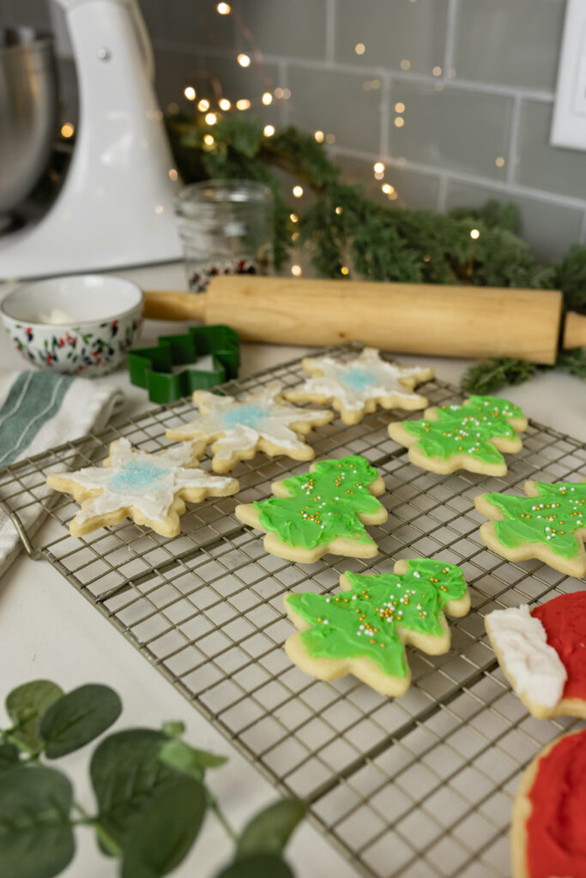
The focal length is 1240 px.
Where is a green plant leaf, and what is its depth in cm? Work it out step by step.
Location: (127, 777)
Opposite edges: (103, 848), (142, 729)
Apparent size = sqrt((142 - 103)**2 + (848 - 729)**2) = 125 px
Actual size ~ 5.1 cm
Depth = focal length * actual size / apparent size = 1240 * 5.1 / 125 = 50.6 cm
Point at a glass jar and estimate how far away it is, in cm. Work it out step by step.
Location: (225, 229)
Opposite edges: (202, 291), (239, 180)
Apparent size = sqrt((239 - 202)**2 + (291 - 180)**2) = 117 px
Actual size ~ 8.2 cm
Depth = focal length * actual size / apparent size = 1240 * 8.2 / 117 = 86.9 cm
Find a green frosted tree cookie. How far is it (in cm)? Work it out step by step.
Location: (376, 623)
Opposite edges: (288, 655), (468, 590)
Apparent size = sqrt((468 - 288)**2 + (655 - 590)**2) = 191 px
Actual size ~ 8.4 cm
Depth = focal length * actual size / apparent size = 1240 * 8.4 / 191 = 54.5 cm
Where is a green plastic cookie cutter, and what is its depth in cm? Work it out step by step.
Location: (185, 354)
Opposite edges: (130, 379), (239, 346)
Apparent size = sqrt((239 - 130)**2 + (379 - 346)**2) = 114 px
Actual size ~ 6.9 cm
Depth = focal length * actual size / apparent size = 1240 * 6.9 / 114 = 75.1 cm
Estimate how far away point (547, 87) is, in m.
0.813
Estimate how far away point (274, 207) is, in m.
0.878
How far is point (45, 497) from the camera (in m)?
0.634
